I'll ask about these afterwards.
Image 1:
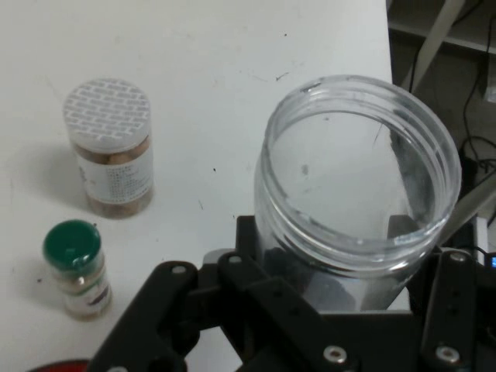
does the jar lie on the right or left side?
left
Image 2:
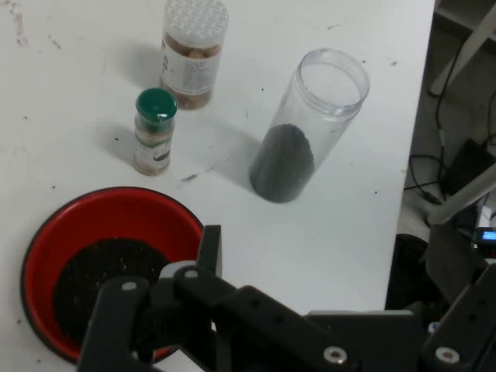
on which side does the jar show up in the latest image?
right
